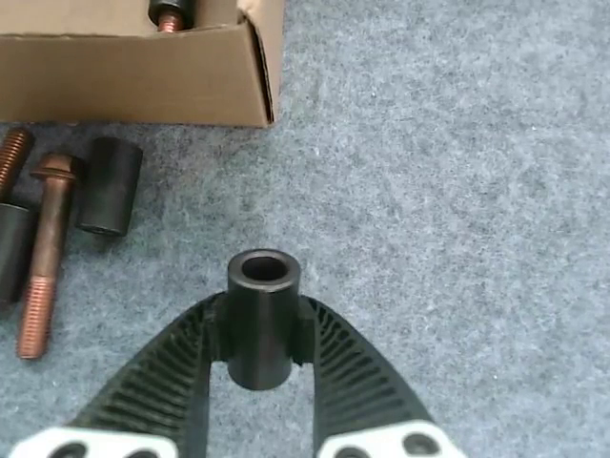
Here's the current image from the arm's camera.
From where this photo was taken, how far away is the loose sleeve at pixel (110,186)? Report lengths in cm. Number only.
16.4

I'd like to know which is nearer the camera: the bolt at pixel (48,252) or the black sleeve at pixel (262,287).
black sleeve

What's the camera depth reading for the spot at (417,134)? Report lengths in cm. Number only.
17.8

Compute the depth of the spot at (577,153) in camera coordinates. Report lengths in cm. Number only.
17.5

